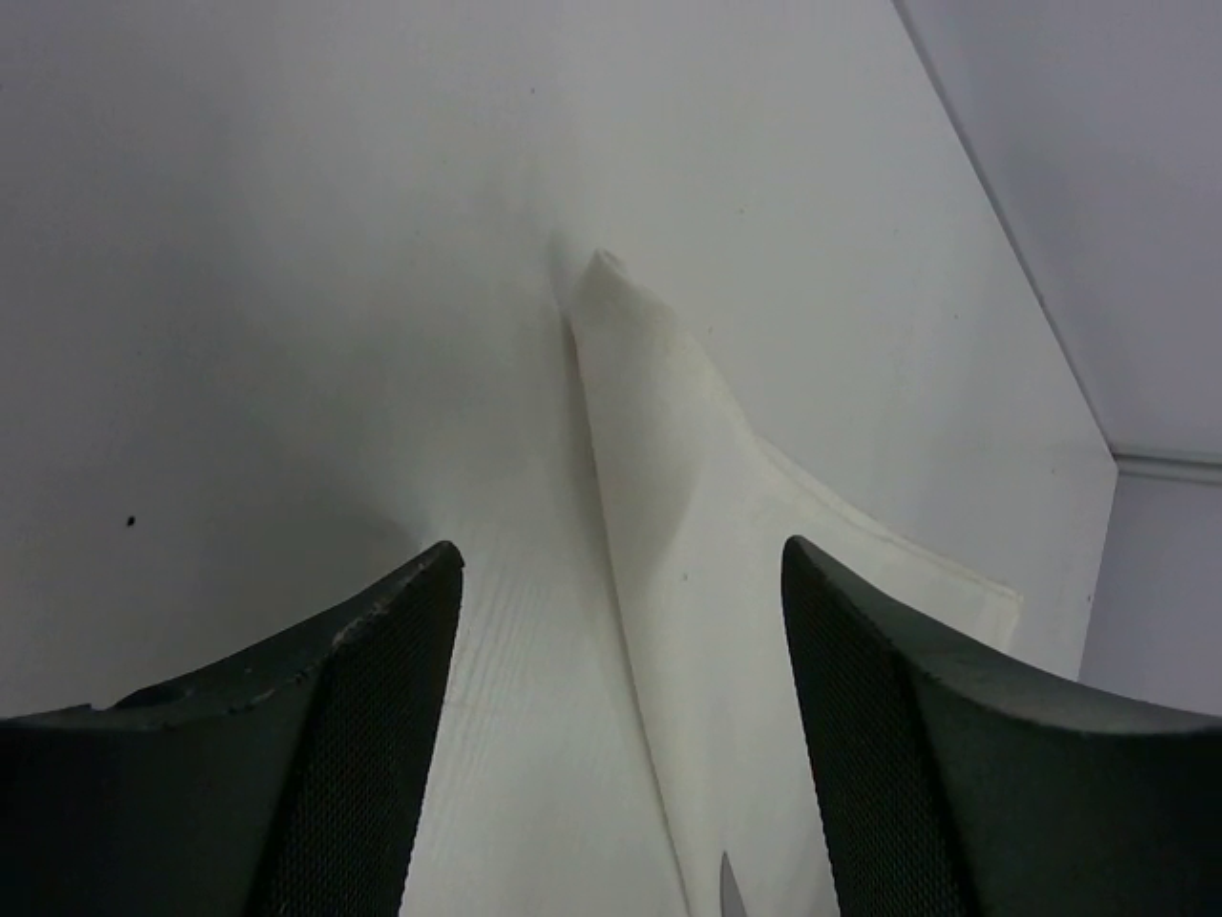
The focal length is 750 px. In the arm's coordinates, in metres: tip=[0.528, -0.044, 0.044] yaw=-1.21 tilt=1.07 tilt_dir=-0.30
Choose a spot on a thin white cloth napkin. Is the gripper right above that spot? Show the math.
Thin white cloth napkin: pixel (701, 501)
Spot straight below the gripper: (510, 533)
Offset right in the picture ≈ 0.073 m
Offset up in the picture ≈ -0.002 m
Picture right, in the arm's axes = (cos(yaw), sin(yaw)) = (cos(-1.21), sin(-1.21)) = (0.353, -0.936)
Picture up, in the arm's axes = (-sin(yaw), cos(yaw)) = (0.936, 0.353)
Move = offset right · picture right + offset up · picture up = 0.073 · (0.353, -0.936) + (-0.002) · (0.936, 0.353) = (0.024, -0.069) m
Target = tip + move = (0.528, -0.044) + (0.024, -0.069) = (0.552, -0.113) m
Distance to move = √(0.024² + (-0.069)²) = 0.073 m
Lined up (within 0.02 m)? 0.073 ≥ 0.02, so no
